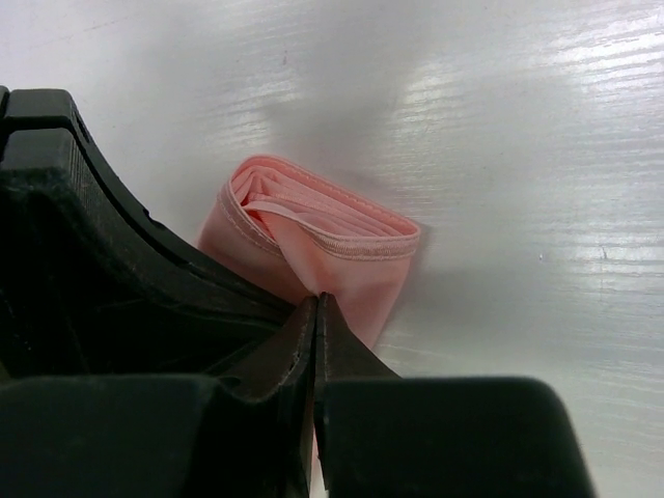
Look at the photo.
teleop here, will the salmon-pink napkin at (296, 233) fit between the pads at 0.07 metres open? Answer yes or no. yes
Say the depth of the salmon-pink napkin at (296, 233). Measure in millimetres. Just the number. 143
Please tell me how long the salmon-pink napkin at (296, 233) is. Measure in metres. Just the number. 0.075
